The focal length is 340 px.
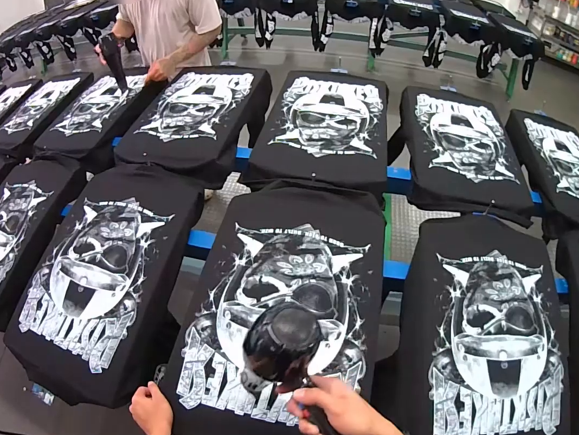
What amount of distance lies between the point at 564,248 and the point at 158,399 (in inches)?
45.63

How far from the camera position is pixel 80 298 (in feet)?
2.306

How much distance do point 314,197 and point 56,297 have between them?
29.29 inches

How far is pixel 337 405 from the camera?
327 millimetres

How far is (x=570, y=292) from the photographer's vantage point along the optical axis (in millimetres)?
689

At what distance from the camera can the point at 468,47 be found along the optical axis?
7.687ft

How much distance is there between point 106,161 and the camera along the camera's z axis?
103.9cm

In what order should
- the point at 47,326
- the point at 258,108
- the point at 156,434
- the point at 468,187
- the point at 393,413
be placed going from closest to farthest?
the point at 156,434
the point at 393,413
the point at 47,326
the point at 468,187
the point at 258,108

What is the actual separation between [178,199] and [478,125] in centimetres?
109.1

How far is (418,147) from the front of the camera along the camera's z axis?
102.4cm

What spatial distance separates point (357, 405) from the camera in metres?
0.330

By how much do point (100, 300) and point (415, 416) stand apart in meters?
0.746

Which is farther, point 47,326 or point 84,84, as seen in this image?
point 84,84

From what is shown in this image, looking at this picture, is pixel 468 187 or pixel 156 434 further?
pixel 468 187

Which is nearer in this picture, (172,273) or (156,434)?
(156,434)

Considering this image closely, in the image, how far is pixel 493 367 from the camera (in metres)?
0.568

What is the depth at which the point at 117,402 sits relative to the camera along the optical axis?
0.564 metres

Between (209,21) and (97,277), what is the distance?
3.634ft

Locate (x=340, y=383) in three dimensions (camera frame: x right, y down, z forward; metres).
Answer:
(0.060, 0.201, 0.367)

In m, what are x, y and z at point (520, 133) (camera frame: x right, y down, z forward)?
(0.976, -0.347, 1.133)

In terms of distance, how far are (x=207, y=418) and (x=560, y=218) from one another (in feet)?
3.690

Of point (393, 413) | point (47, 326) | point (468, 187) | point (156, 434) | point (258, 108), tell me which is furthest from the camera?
point (258, 108)

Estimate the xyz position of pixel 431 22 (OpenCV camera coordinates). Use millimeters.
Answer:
(1154, -1587, 2207)
